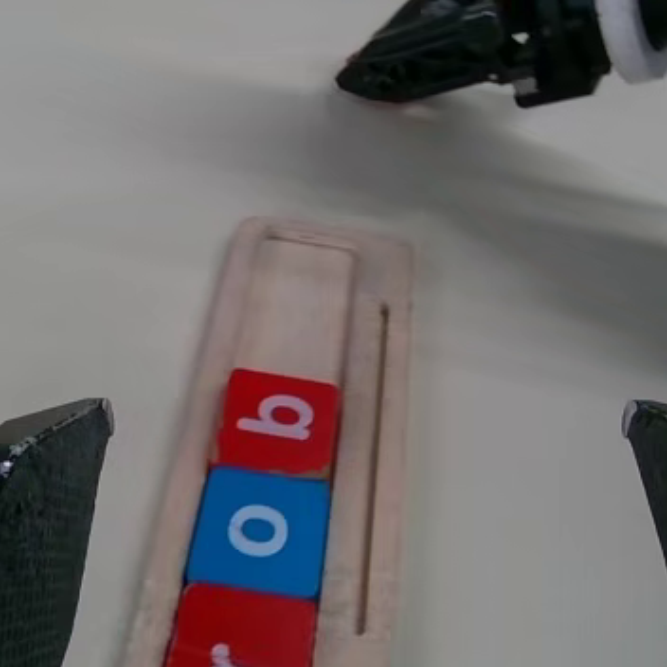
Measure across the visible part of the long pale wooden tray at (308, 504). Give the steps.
True size: about 6.0 cm
Edges: (165, 481), (400, 520)
Size in the image = sqrt((400 - 165)^2 + (520 - 481)^2) = 238 px
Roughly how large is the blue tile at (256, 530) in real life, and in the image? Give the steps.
True size: about 3.1 cm
Edges: (197, 522), (324, 541)
Size in the image = sqrt((324 - 197)^2 + (541 - 522)^2) = 128 px
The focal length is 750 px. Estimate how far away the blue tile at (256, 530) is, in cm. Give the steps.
Depth = focal length * true size / size in the image = 750 * 3.1 / 128 = 18.2 cm
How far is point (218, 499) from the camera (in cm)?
18.1
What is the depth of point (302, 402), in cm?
20.0
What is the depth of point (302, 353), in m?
0.217
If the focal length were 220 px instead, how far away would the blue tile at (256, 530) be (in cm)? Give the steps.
Depth = focal length * true size / size in the image = 220 * 3.1 / 128 = 5.3 cm
